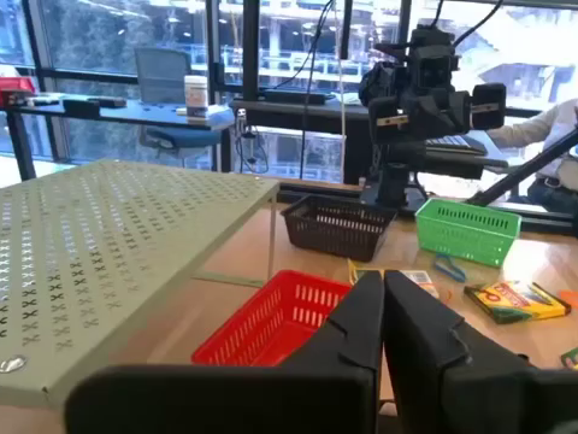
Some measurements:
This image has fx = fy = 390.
Range to the red basket at x=279, y=318? A rough figure will do. -> Approx. 40 centimetres.
how far to strafe and how far to raise or lower to aim at the red basket at x=279, y=318
A rough figure will do. -> Left: 8 centimetres, then down: 18 centimetres.
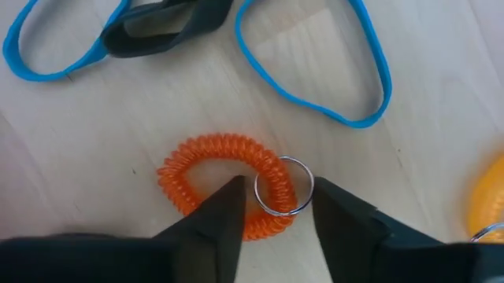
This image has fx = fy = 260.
Range to the orange coil keychain at x=485, y=223? A rough figure will do. -> Approx. 10 centimetres.
how far to strafe and how far to raise or lower to aim at the orange coil keychain at x=485, y=223
A rough figure will do. -> Right: 8 centimetres, then down: 1 centimetre.
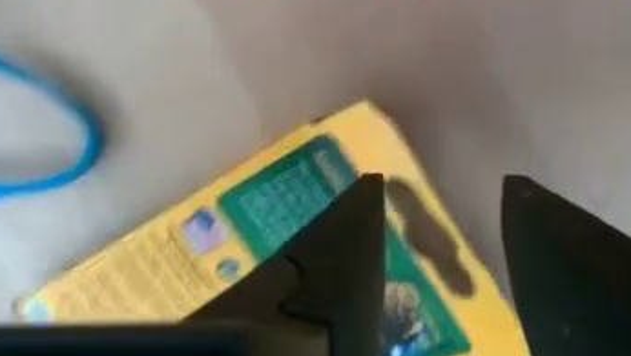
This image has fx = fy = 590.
Range to the yellow cardboard crayon box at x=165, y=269? A rough figure will do. -> Approx. 14 centimetres.
how far to strafe and how far to raise or lower to aim at the yellow cardboard crayon box
A rough figure will do. -> Left: 6 centimetres, then down: 3 centimetres.
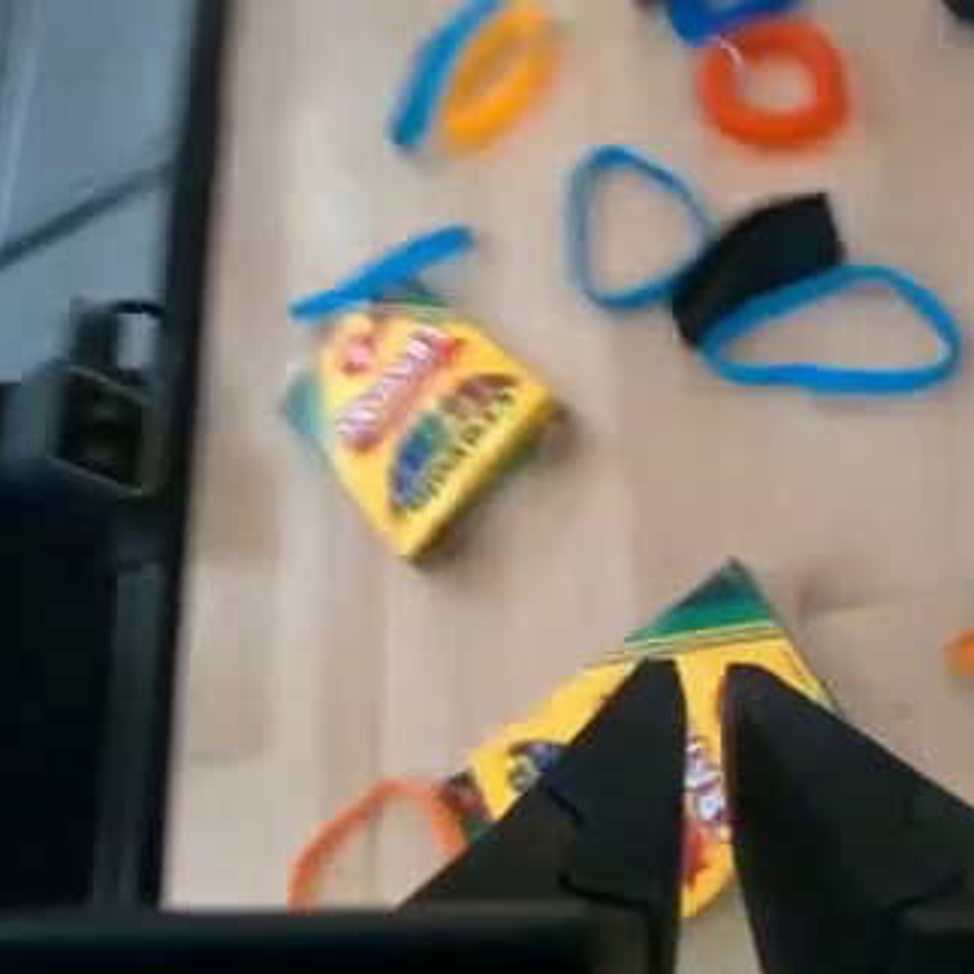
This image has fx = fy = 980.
Range to the orange coil keychain at x=740, y=49? A rough figure will do. -> Approx. 33 centimetres.
how far to strafe and how far to raise or lower to aim at the orange coil keychain at x=740, y=49
A rough figure will do. -> Right: 3 centimetres, then up: 9 centimetres.
